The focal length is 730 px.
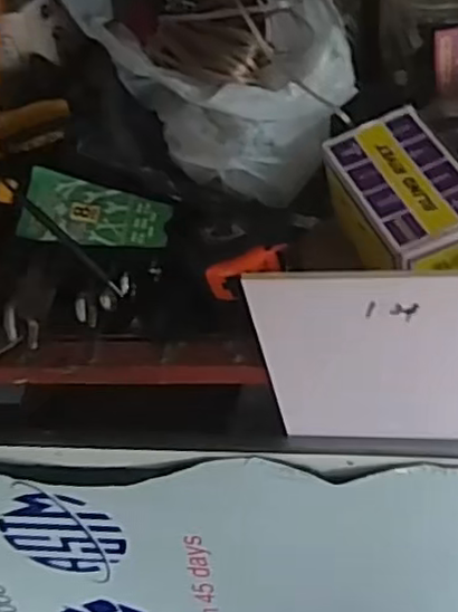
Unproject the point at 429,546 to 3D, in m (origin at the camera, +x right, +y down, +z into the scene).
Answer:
(0.338, 0.407, 1.159)

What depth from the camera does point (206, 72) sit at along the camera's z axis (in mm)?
595

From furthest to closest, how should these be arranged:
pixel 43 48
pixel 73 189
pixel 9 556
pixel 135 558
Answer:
pixel 135 558 → pixel 9 556 → pixel 43 48 → pixel 73 189

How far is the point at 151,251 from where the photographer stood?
0.603 meters

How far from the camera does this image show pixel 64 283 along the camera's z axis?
1.921 ft

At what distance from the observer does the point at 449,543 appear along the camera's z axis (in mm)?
1150

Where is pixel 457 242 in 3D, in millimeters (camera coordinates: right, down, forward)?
(153, -42, 478)

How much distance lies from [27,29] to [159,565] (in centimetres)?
74.5

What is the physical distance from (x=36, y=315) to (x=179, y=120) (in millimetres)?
192

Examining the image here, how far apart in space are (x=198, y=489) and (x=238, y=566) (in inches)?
5.83

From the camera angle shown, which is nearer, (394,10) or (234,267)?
(234,267)

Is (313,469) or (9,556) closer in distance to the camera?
(313,469)

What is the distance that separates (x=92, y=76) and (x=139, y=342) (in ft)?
0.837

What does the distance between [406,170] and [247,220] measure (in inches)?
5.14

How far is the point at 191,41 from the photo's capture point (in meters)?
0.610

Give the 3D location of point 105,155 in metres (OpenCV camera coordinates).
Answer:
(-0.098, -0.121, 0.642)

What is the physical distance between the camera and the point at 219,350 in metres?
0.573

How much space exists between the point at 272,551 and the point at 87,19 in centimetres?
83.0

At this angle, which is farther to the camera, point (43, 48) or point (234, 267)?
point (43, 48)

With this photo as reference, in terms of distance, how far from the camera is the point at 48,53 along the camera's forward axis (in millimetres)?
730

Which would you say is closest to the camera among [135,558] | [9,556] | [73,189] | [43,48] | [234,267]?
[234,267]

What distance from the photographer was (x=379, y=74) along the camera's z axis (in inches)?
27.74

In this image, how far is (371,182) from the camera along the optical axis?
520mm
